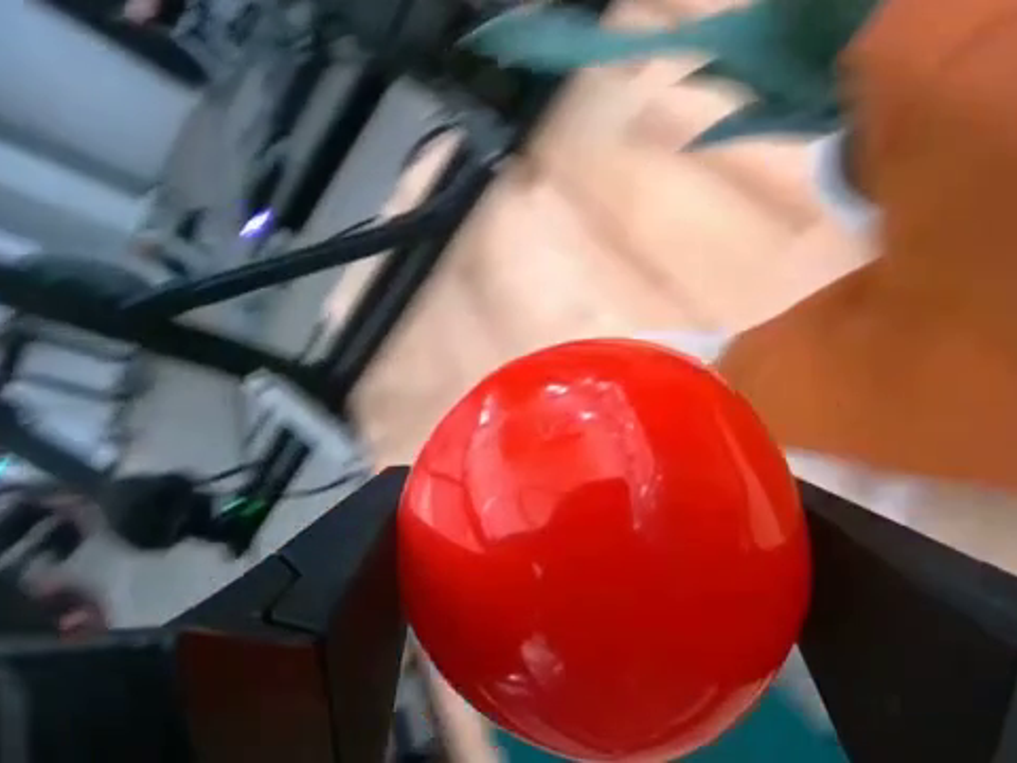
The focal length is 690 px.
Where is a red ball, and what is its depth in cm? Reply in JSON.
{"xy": [604, 543], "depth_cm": 7.6}
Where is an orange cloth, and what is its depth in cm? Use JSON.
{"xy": [994, 361], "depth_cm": 21.9}
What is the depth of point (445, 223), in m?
0.700
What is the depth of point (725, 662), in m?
0.078
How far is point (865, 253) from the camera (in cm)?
36.5
